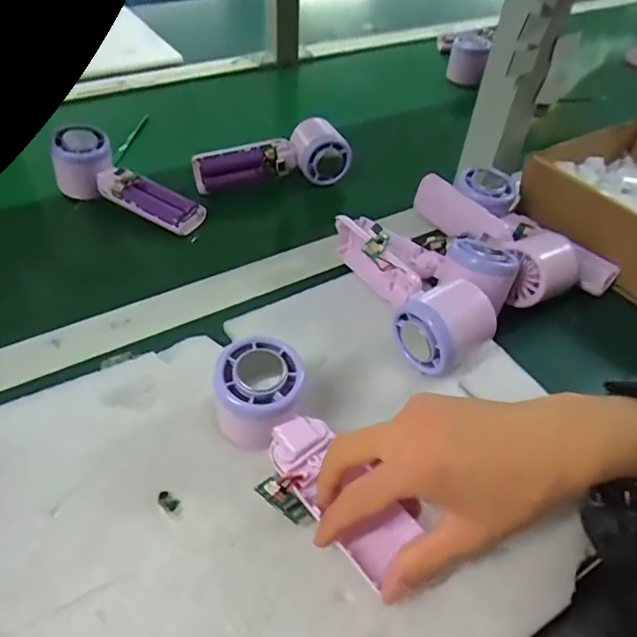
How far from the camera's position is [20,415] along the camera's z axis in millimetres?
347

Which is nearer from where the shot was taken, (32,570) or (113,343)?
(32,570)

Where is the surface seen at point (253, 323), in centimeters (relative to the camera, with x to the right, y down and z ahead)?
(-5.2, 0.4, 42.2)

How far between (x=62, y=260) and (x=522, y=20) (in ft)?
1.647

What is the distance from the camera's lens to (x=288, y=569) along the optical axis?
295 millimetres

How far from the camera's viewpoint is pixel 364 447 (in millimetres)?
279

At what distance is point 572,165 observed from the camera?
1.740 feet

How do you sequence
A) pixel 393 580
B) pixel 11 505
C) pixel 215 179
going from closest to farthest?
pixel 393 580 → pixel 11 505 → pixel 215 179

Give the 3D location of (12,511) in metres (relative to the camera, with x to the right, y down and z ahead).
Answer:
(-0.177, 0.112, 0.303)

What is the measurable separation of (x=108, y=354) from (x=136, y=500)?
5.17 inches

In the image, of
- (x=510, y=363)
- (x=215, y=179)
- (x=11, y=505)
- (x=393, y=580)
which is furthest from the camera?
(x=215, y=179)

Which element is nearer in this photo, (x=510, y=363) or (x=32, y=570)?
(x=32, y=570)

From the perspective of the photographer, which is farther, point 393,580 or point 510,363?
point 510,363

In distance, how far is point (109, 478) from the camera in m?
0.324

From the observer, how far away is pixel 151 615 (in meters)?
0.274

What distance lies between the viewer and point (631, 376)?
0.429 m

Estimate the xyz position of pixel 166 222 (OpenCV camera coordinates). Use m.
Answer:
(-0.145, -0.091, 0.498)

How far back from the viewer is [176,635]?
0.269 metres

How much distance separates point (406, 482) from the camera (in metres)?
0.256

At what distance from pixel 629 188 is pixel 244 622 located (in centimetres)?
53.9

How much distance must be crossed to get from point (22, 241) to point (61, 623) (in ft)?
1.391

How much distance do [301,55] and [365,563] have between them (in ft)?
2.493
